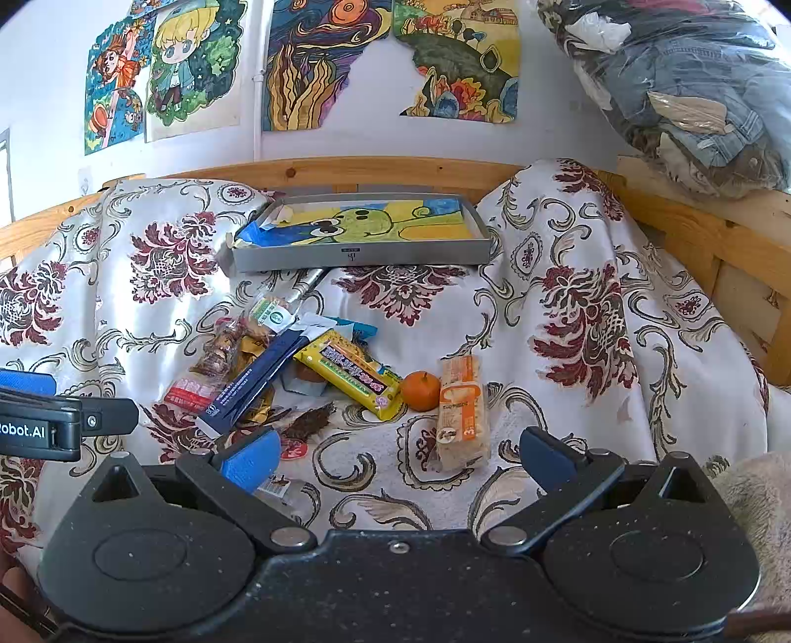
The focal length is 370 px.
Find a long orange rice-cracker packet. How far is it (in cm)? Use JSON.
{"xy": [462, 423], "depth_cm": 24.7}
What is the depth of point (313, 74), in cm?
58.8
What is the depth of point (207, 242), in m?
0.479
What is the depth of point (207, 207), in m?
0.511
